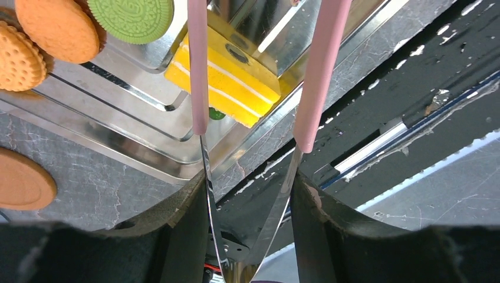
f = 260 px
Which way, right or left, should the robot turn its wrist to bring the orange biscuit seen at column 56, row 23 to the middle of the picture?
Left
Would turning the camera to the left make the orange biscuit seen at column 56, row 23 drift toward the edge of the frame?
No
